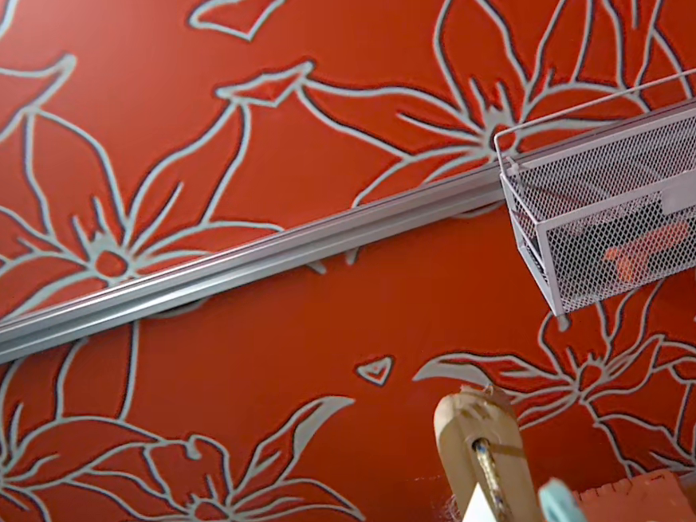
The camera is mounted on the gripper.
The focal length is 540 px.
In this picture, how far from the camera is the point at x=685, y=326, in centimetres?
58.4 centimetres.
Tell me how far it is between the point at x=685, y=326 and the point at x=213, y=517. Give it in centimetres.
61.8 centimetres.
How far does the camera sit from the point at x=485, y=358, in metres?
0.619 metres.
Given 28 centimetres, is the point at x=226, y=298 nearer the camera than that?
No.
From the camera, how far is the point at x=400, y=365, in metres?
0.629 metres.
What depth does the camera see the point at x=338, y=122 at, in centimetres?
54.3 centimetres.
